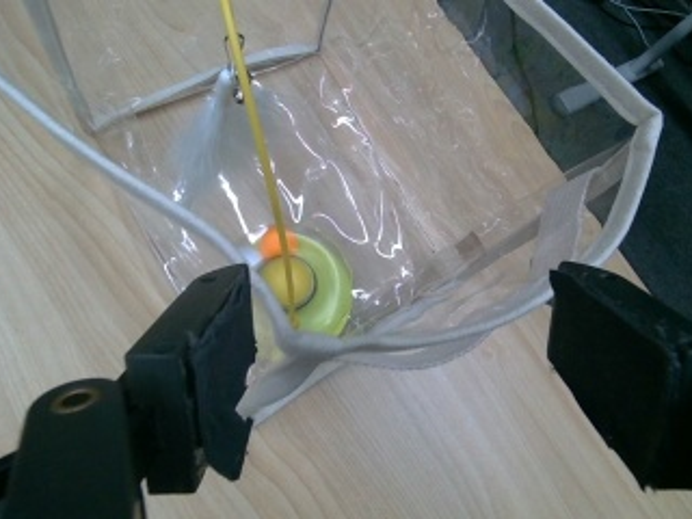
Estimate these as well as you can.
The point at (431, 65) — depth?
approximately 0.440 m

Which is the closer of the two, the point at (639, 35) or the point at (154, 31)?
the point at (154, 31)

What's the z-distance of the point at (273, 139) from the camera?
approximately 0.377 m

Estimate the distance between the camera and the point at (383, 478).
approximately 0.326 m

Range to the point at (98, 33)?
approximately 0.370 m

